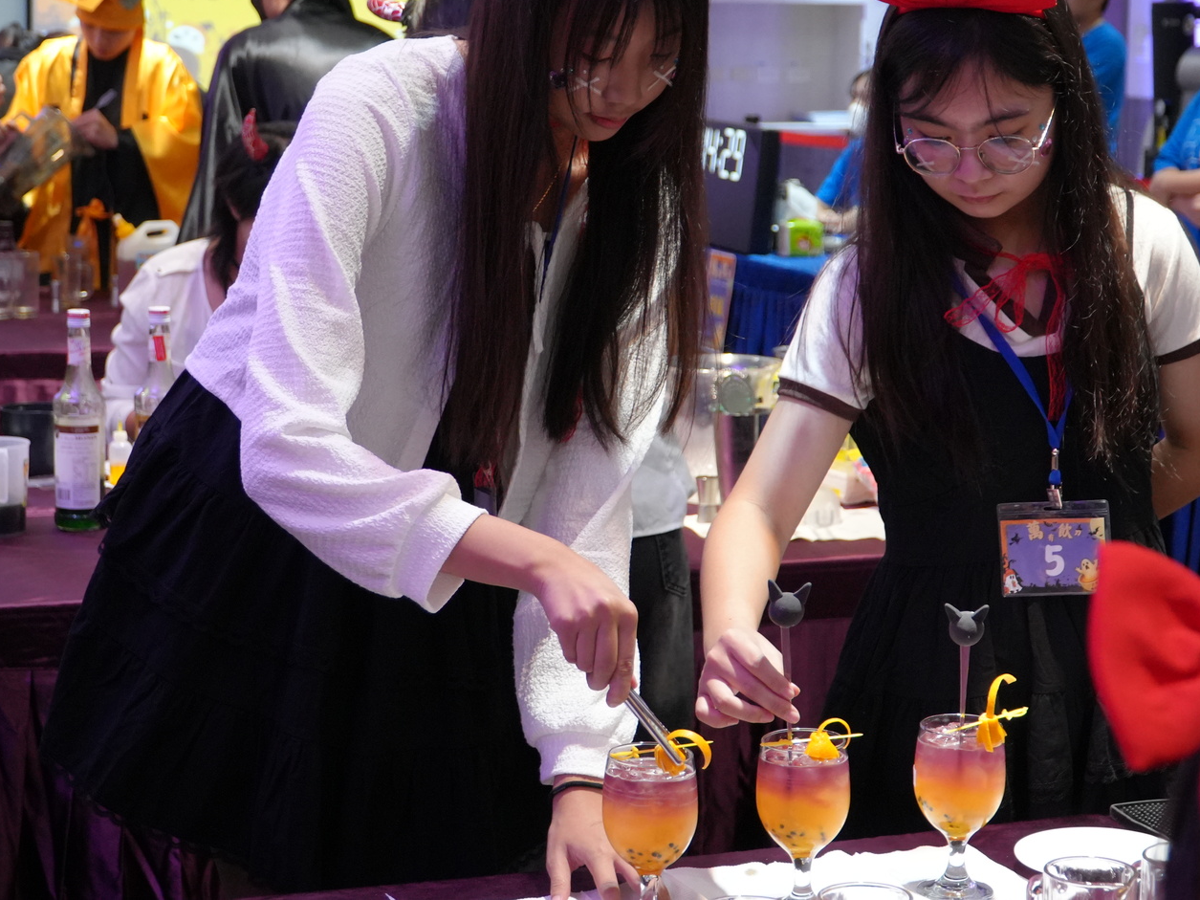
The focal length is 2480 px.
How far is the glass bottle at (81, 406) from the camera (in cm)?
338.5
